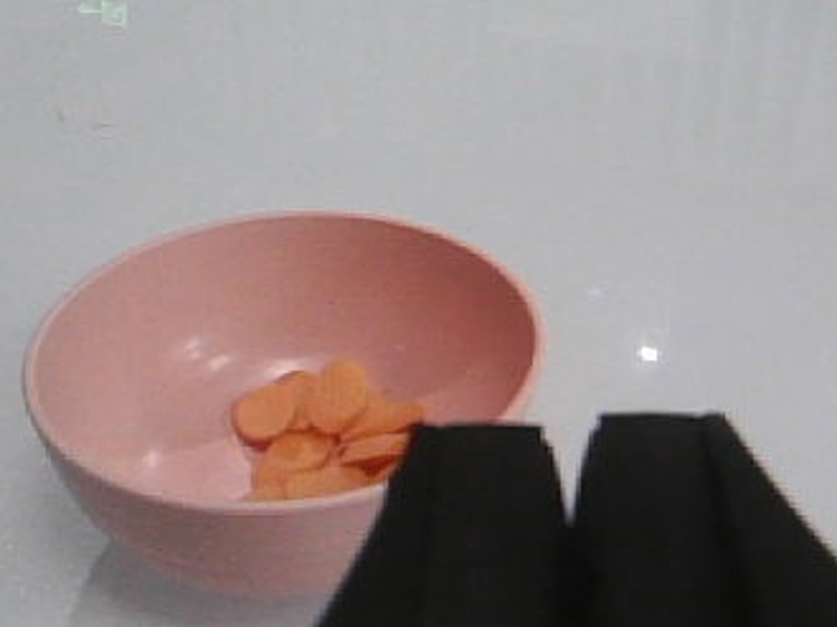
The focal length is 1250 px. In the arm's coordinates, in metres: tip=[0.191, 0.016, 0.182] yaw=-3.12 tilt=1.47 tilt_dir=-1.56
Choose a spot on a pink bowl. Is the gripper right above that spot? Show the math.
Pink bowl: at (138, 366)
Spot straight below the gripper: (572, 517)
Error right in the picture ≈ -0.118 m
Error up in the picture ≈ 0.211 m
Picture right, in the arm's axes = (cos(yaw), sin(yaw)) = (cos(-3.12), sin(-3.12)) = (-1.000, -0.022)
Picture up, in the arm's axes = (-sin(yaw), cos(yaw)) = (0.022, -1.000)
Move = error right × picture right + error up × picture up = -0.118 × (-1.000, -0.022) + 0.211 × (0.022, -1.000) = (0.123, -0.208) m
Goal = tip + move = (0.191, 0.016) + (0.123, -0.208) = (0.314, -0.192) m
Distance to move = √(0.123² + (-0.208)²) = 0.242 m
Lined up (within 0.02 m)? 0.242 ≥ 0.02, so no
